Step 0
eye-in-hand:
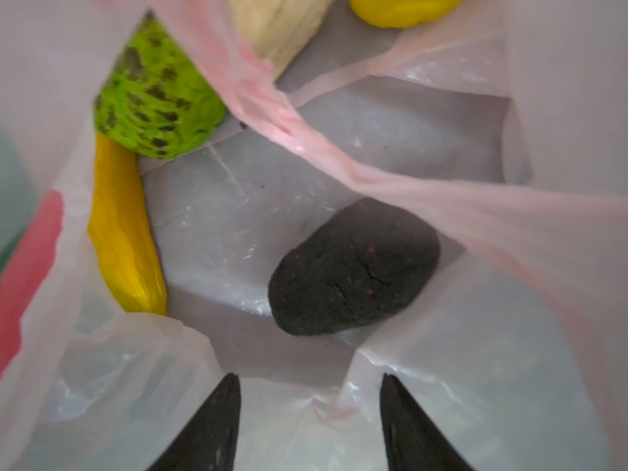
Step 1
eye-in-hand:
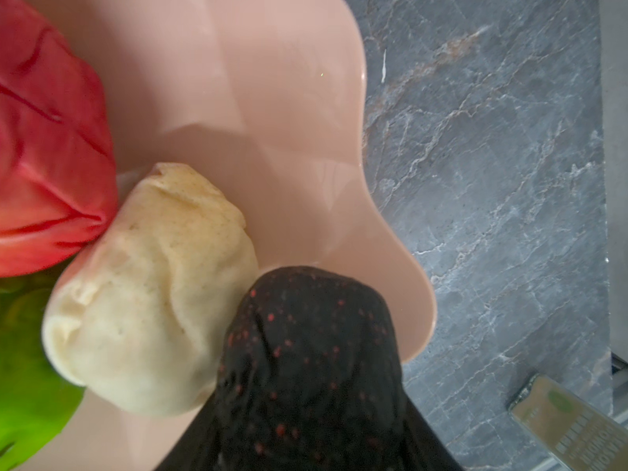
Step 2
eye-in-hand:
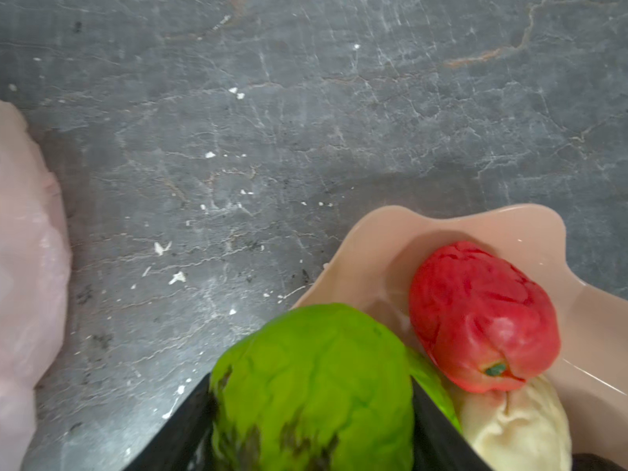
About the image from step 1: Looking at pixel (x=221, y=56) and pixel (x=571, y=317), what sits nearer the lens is pixel (x=221, y=56).
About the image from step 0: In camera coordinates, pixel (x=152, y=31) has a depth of 4.1 in.
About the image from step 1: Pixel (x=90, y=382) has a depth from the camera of 3.0 in.
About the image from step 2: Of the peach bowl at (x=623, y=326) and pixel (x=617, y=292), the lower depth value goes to the peach bowl at (x=623, y=326).
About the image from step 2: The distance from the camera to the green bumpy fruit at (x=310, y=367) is 2.7 in.
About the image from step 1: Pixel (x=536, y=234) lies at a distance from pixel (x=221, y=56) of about 8.9 in.
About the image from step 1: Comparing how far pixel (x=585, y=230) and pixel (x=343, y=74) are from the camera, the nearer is pixel (x=343, y=74).
